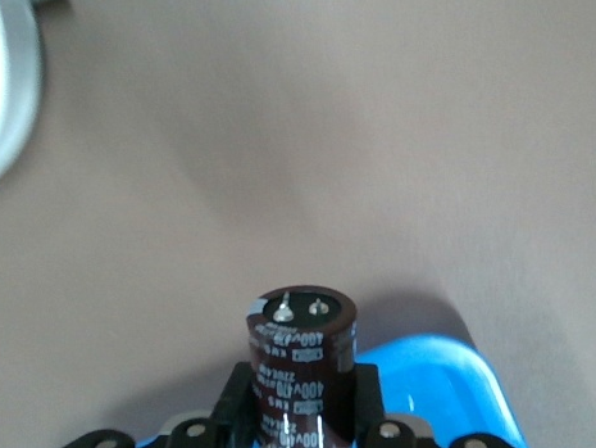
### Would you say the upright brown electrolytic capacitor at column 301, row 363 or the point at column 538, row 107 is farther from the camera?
The point at column 538, row 107

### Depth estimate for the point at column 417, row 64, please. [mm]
230mm

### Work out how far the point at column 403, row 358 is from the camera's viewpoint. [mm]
232mm

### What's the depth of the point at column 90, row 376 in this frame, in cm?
29.3cm

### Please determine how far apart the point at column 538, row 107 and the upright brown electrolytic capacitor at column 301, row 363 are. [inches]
7.0in

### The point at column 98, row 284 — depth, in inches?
10.9in

